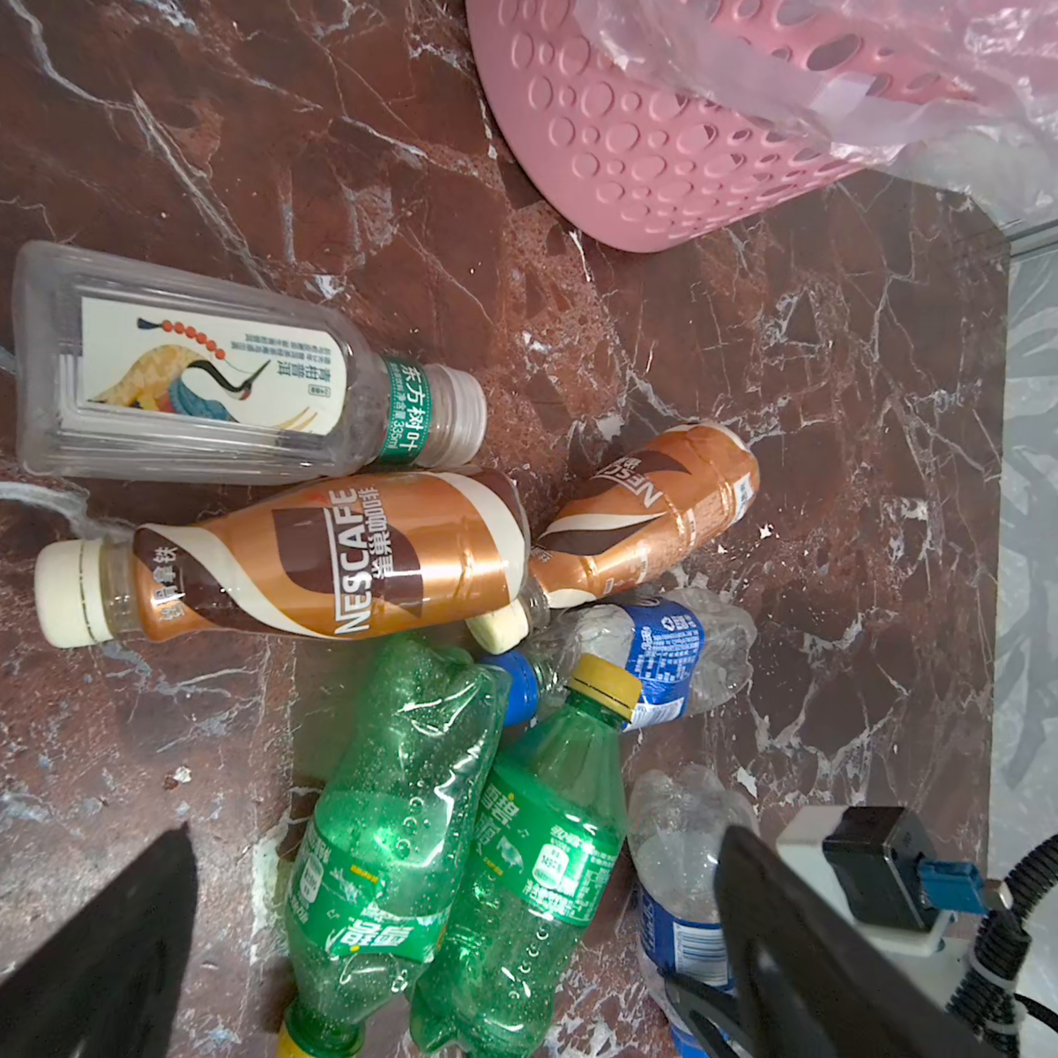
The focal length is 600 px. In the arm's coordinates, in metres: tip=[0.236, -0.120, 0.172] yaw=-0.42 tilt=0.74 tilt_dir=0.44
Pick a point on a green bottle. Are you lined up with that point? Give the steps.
Green bottle: pixel (378, 872)
Where the gripper would land if lowered vertically: (233, 693)
Gap right in the picture: about 0.038 m
Gap up in the picture: about -0.052 m
Picture right, in the arm's axes = (cos(yaw), sin(yaw)) = (cos(-0.42), sin(-0.42)) = (0.913, -0.408)
Picture up, in the arm's axes = (-sin(yaw), cos(yaw)) = (0.408, 0.913)
Move = gap right * picture right + gap up * picture up = 0.038 * (0.913, -0.408) + (-0.052) * (0.408, 0.913) = (0.013, -0.063) m
New position = tip + move = (0.236, -0.120) + (0.013, -0.063) = (0.249, -0.183) m
Length of the move = sqrt(0.013^2 + (-0.063)^2) = 0.064 m
Lined up (within 0.02 m)? 0.064 >= 0.02, so no
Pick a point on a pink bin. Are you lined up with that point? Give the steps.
Pink bin: pixel (654, 167)
Where the gripper would land if lowered vertically: (233, 693)
Gap right in the picture: about 0.165 m
Gap up in the picture: about 0.217 m
Picture right, in the arm's axes = (cos(yaw), sin(yaw)) = (cos(-0.42), sin(-0.42)) = (0.913, -0.408)
Picture up, in the arm's axes = (-sin(yaw), cos(yaw)) = (0.408, 0.913)
Move = gap right * picture right + gap up * picture up = 0.165 * (0.913, -0.408) + 0.217 * (0.408, 0.913) = (0.239, 0.131) m
New position = tip + move = (0.236, -0.120) + (0.239, 0.131) = (0.475, 0.011) m
Length of the move = sqrt(0.239^2 + 0.131^2) = 0.273 m
Lined up (within 0.02 m)? 0.273 >= 0.02, so no
